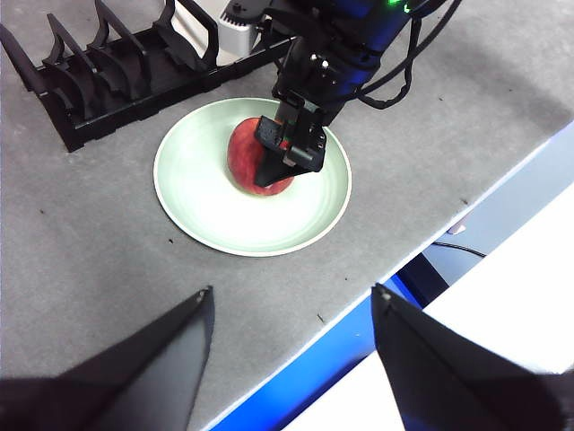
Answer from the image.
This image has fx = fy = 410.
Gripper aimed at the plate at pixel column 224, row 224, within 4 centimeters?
No
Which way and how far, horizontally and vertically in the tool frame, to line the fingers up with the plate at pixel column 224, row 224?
Left 6.8 centimeters, down 7.6 centimeters
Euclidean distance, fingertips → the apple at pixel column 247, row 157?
26.0 centimeters
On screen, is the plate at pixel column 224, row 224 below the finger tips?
No
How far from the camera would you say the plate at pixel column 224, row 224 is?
40.0 centimeters
